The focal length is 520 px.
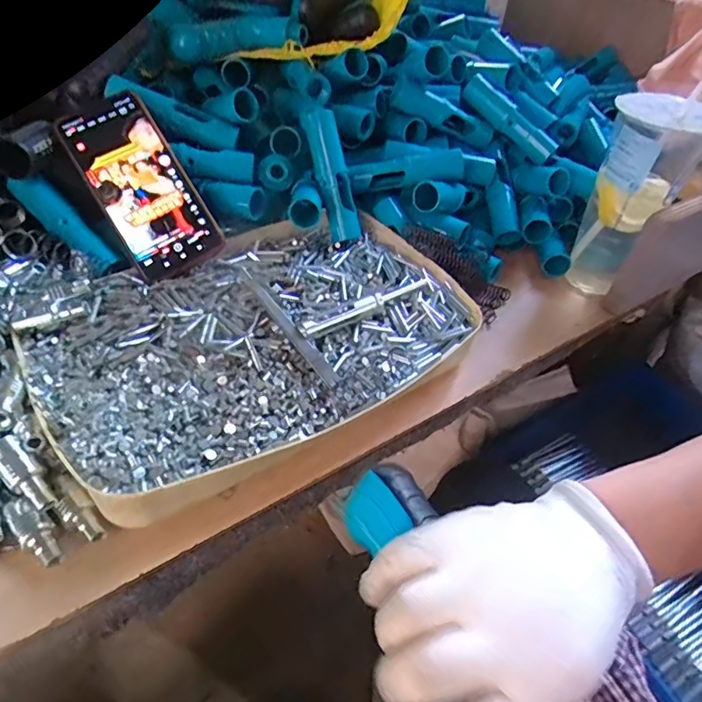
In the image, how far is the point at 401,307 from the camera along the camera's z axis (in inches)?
17.69

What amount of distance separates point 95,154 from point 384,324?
0.289 metres

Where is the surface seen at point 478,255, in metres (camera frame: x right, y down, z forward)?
(0.133, -0.099, 0.539)

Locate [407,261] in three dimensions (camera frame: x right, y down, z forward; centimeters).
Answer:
(5.4, -8.6, 49.6)

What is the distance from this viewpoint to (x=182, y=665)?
2.616 ft

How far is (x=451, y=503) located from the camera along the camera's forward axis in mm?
578

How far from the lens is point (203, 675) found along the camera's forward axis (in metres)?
0.798

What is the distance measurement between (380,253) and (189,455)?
0.897 feet

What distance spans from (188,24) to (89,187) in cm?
21.2

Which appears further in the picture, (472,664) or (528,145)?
(528,145)

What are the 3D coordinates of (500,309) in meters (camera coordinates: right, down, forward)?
(0.153, -0.043, 0.529)

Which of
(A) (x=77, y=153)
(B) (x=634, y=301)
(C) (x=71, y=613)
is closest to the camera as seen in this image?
(C) (x=71, y=613)

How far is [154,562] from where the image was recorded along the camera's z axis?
0.318 meters

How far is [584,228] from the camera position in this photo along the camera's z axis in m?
0.553

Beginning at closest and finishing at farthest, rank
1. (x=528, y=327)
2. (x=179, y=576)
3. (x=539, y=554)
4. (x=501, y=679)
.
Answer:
(x=501, y=679), (x=539, y=554), (x=179, y=576), (x=528, y=327)

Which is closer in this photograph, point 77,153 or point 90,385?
point 90,385

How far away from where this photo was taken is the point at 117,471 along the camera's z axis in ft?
1.003

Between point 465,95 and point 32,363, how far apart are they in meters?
0.499

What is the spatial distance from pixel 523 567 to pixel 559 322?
14.31 inches

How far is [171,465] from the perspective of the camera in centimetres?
31.5

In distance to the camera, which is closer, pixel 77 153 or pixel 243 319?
pixel 243 319

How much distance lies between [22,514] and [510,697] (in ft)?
0.962

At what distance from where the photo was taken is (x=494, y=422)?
69.6 centimetres
